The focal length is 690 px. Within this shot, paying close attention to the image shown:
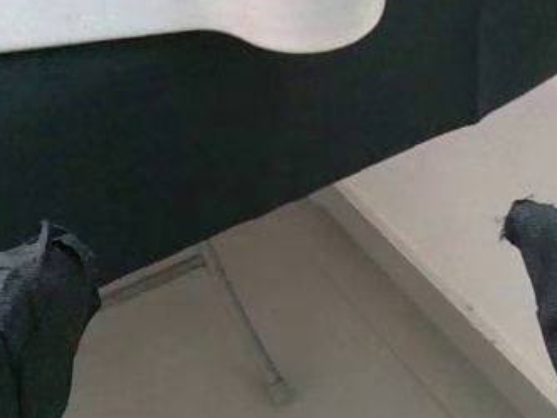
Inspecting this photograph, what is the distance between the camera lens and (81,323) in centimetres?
10.0

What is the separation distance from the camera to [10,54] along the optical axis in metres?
0.230

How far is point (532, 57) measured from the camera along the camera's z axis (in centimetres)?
36.3

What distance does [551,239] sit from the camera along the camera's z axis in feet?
0.302

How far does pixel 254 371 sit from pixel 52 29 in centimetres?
74.1

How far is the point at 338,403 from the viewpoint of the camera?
0.886 metres

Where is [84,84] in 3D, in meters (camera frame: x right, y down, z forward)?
(-0.070, -0.045, 0.240)

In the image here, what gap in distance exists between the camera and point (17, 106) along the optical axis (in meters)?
0.233

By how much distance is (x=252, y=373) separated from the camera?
90.7cm

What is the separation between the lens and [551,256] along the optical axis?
0.302ft

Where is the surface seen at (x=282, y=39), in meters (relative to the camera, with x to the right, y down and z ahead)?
(0.001, -0.055, 0.219)

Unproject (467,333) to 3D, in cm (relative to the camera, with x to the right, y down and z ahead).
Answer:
(24.8, 16.3, 91.4)

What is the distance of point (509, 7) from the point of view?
327 millimetres

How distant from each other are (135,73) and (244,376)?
711 mm

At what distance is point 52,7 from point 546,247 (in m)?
0.177
